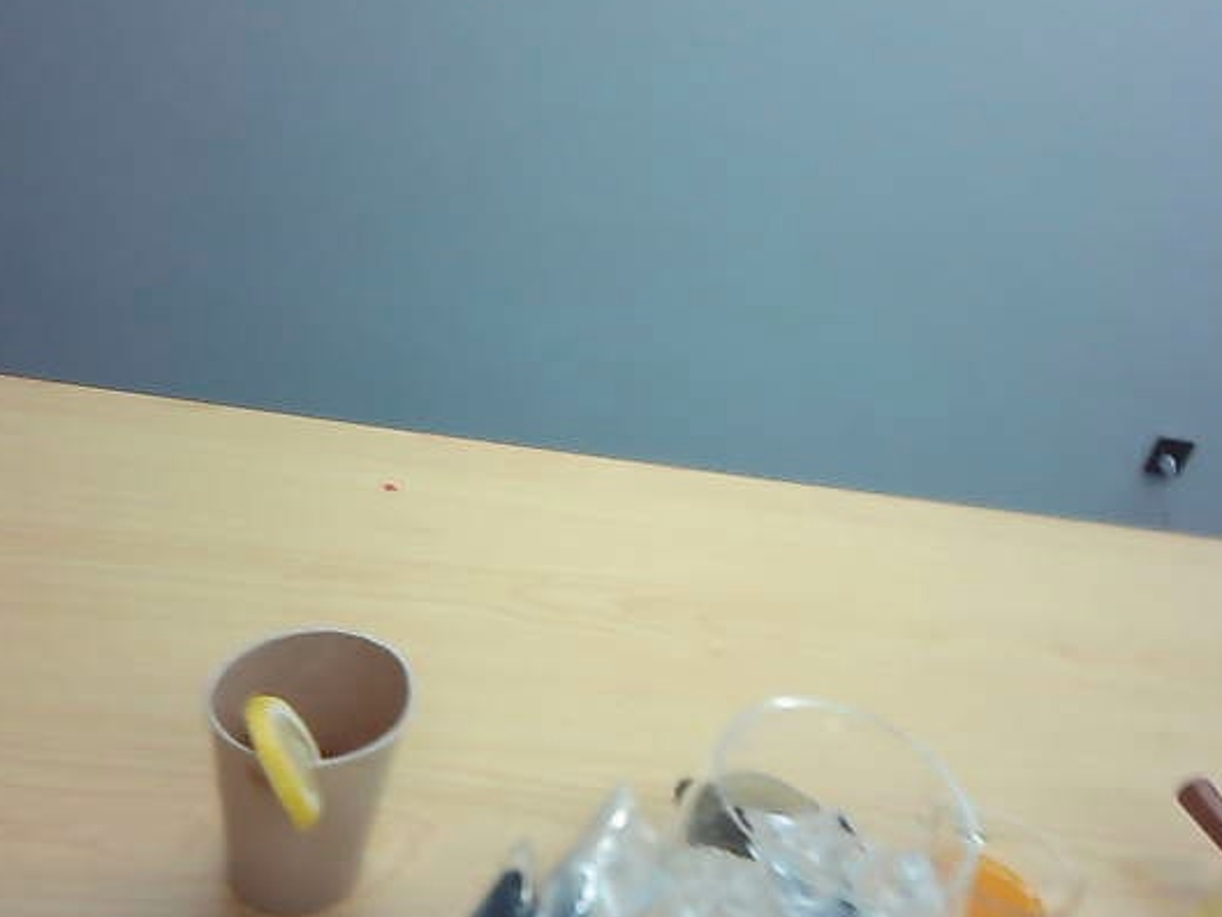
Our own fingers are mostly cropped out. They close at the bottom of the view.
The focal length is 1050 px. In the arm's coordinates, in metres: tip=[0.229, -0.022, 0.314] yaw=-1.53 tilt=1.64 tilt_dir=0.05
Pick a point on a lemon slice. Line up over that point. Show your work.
Lemon slice: pixel (283, 744)
Going straight down, the gripper lands: below the picture
Error right in the picture: about -0.082 m
Error up in the picture: about 0.209 m
Picture right, in the arm's axes = (cos(yaw), sin(yaw)) = (cos(-1.53), sin(-1.53)) = (0.041, -0.999)
Picture up, in the arm's axes = (-sin(yaw), cos(yaw)) = (0.999, 0.041)
Move = error right * picture right + error up * picture up = -0.082 * (0.041, -0.999) + 0.209 * (0.999, 0.041) = (0.205, 0.090) m
New position = tip + move = (0.229, -0.022) + (0.205, 0.090) = (0.434, 0.068) m
Length of the move = sqrt(0.205^2 + 0.090^2) = 0.224 m
Lined up before the move (within 0.02 m)? 0.224 >= 0.02, so no
